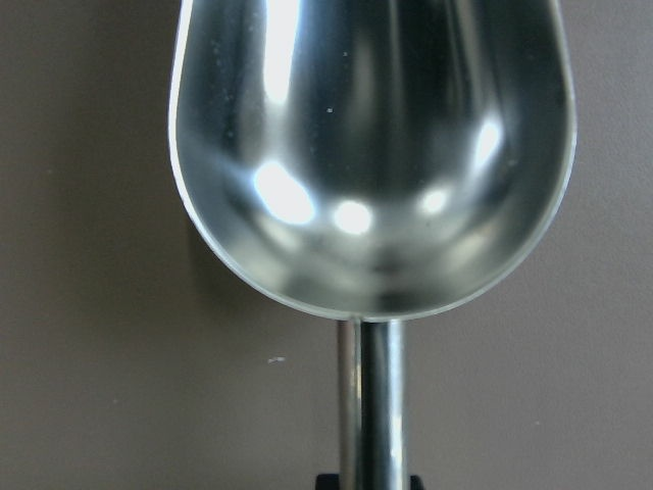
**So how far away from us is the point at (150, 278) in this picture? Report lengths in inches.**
Somewhere near 6 inches.

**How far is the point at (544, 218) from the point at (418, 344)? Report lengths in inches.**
I'd say 3 inches.

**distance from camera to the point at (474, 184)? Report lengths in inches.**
Roughly 5 inches from the viewpoint.

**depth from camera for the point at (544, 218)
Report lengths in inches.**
Roughly 5 inches.

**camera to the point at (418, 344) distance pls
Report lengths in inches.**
Somewhere near 7 inches.

